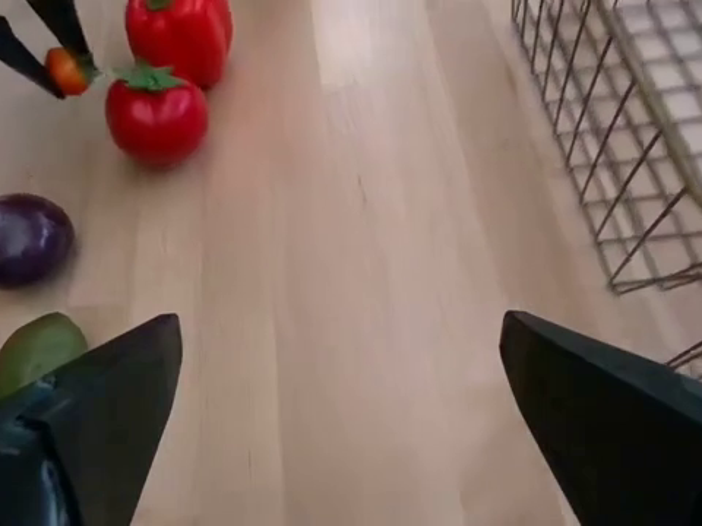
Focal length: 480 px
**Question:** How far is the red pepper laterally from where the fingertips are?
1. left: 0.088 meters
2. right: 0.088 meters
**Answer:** 1

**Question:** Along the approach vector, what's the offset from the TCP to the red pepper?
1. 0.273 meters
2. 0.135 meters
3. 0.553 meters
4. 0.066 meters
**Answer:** 1

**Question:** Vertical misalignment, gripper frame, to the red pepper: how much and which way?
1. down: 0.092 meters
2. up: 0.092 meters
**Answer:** 2

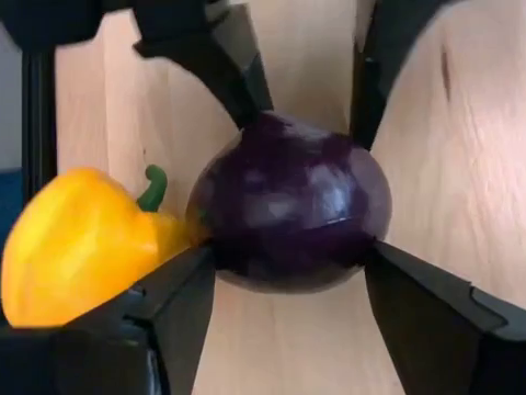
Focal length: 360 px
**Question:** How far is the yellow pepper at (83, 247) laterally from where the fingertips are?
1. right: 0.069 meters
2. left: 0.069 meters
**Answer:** 2

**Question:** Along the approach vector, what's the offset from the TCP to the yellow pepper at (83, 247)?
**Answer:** 0.011 meters

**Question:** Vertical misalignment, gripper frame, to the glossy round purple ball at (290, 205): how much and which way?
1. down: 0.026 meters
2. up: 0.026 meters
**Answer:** 2

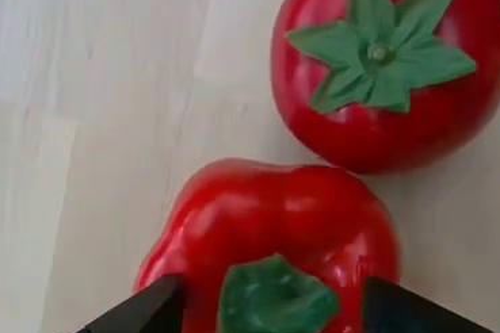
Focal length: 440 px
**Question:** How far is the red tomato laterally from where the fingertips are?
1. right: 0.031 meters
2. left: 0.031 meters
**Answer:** 1

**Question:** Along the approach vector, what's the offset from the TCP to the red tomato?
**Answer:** 0.015 meters

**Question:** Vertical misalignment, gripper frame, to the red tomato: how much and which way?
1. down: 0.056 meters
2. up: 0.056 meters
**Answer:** 2

